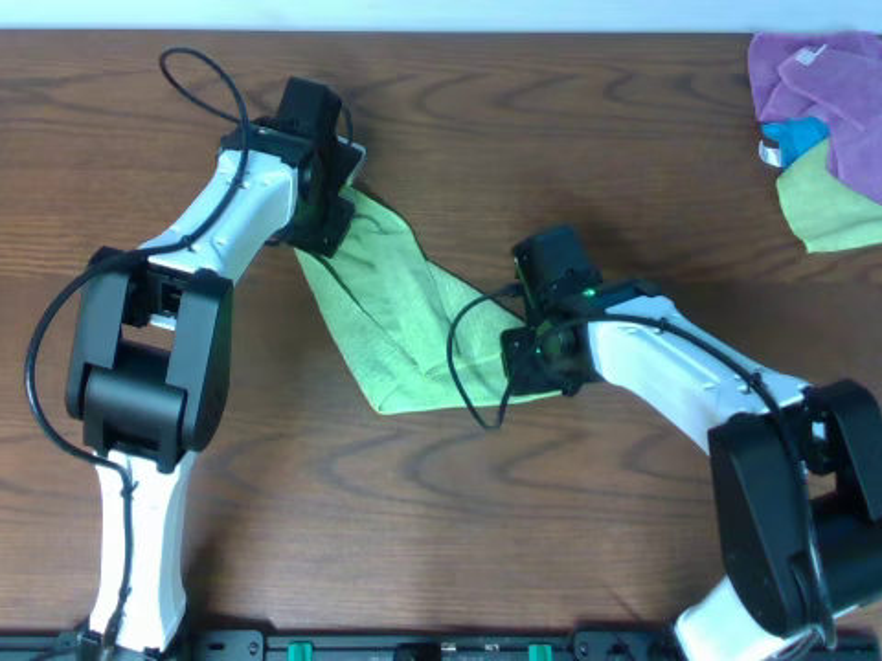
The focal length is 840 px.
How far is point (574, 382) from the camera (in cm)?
82.9
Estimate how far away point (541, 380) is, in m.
0.827
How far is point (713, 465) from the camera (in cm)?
47.8
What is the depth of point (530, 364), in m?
0.830
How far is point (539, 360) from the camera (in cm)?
80.8
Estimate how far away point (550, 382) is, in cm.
82.7
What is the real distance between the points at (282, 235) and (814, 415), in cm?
56.0
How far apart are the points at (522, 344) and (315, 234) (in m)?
0.245
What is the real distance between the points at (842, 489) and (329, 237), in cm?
54.6
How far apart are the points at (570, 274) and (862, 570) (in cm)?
33.7
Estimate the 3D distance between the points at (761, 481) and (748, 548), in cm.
4.3
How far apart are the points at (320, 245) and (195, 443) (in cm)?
36.5
